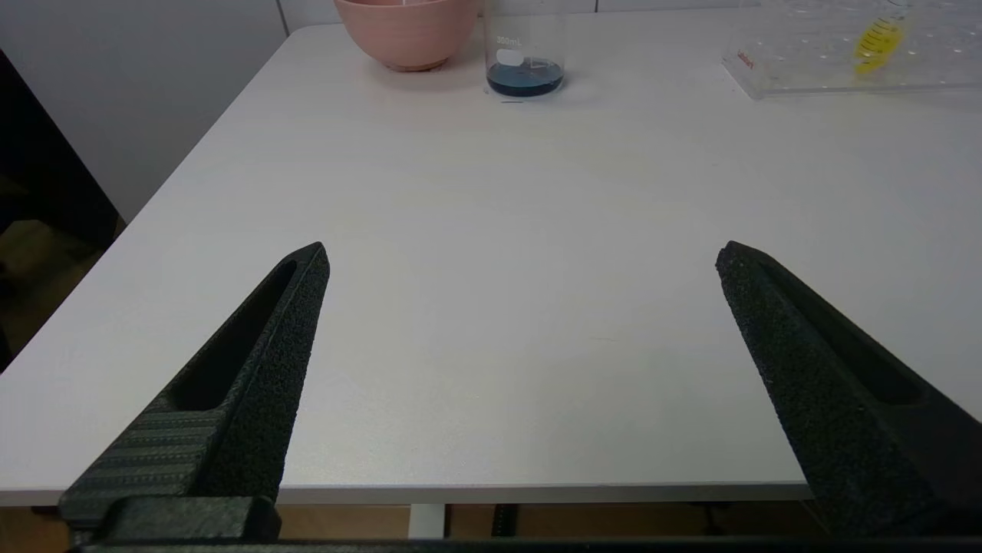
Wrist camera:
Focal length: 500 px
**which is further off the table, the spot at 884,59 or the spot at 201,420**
The spot at 201,420 is higher.

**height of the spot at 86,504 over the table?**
Its height is 150 mm.

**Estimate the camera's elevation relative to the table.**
The camera is at 211 mm.

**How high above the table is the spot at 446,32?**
Its height is 39 mm.

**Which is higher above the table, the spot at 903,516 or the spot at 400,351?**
It's the spot at 903,516.

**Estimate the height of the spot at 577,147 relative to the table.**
Its height is 0 mm.

